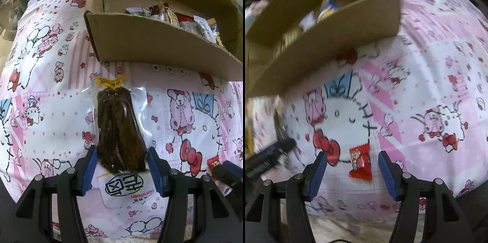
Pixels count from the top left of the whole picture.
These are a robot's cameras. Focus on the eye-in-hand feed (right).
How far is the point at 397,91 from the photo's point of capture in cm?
13.0

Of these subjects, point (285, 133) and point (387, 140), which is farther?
point (285, 133)

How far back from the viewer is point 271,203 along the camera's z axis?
0.04 metres

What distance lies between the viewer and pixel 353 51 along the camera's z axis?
154 millimetres

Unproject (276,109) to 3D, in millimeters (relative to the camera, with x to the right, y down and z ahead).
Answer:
(-200, -30, 198)

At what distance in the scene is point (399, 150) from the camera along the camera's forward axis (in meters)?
0.12

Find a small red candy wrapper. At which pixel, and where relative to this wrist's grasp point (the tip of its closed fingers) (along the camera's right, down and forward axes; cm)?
[360, 163], offset (0.9, 1.1, 0.8)

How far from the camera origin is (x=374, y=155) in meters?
0.13

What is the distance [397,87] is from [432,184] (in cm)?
10.8

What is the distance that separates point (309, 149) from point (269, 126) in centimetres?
14.9

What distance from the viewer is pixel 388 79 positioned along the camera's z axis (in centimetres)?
13.5

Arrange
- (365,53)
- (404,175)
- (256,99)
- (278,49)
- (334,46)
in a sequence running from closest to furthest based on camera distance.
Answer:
(404,175) → (334,46) → (365,53) → (278,49) → (256,99)

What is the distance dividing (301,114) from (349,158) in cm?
11.4

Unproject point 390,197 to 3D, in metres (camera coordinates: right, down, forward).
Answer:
(0.032, 0.092, 0.118)

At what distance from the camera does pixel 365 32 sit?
0.11m

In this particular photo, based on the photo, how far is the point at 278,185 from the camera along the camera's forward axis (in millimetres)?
56

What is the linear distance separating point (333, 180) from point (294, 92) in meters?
0.17

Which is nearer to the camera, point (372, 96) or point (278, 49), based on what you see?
point (372, 96)
